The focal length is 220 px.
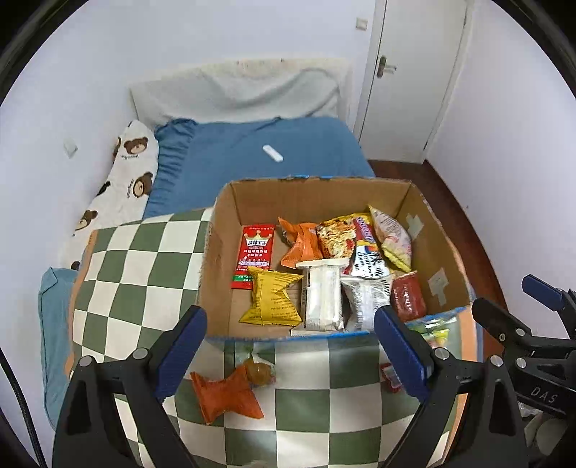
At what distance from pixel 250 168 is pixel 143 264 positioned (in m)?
0.817

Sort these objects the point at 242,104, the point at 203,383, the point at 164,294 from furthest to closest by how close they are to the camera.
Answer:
the point at 242,104, the point at 164,294, the point at 203,383

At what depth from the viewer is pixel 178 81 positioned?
1.030 m

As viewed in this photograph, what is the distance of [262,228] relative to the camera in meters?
0.401

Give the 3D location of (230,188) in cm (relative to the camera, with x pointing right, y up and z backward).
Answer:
(-9.5, 9.2, -34.6)

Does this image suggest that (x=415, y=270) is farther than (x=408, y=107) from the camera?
No

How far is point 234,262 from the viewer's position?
356 mm

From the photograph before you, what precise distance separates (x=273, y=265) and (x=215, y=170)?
86.7 centimetres

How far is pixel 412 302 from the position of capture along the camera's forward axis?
29.3 cm

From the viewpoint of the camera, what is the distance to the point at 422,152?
6.085 ft

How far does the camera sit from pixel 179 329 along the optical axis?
0.269 ft

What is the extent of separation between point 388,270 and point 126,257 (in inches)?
19.28

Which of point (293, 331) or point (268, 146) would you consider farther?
point (268, 146)

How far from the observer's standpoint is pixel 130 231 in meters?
0.400

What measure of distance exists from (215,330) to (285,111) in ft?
4.896

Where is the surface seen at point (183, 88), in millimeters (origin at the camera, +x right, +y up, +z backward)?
(-695, 1032, -1078)

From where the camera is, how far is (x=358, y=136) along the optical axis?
1.689 metres

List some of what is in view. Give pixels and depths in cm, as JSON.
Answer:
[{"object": "open cardboard box", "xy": [221, 289], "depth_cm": 29.2}, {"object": "bear-print pillow", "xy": [122, 179], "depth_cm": 88.9}, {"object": "small round wrapped sweet", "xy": [258, 372], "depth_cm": 26.5}, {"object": "orange packet", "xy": [224, 396], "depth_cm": 24.0}, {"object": "green-and-white checkered quilt", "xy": [143, 274], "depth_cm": 34.7}, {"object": "white remote", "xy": [273, 153], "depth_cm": 112.1}]
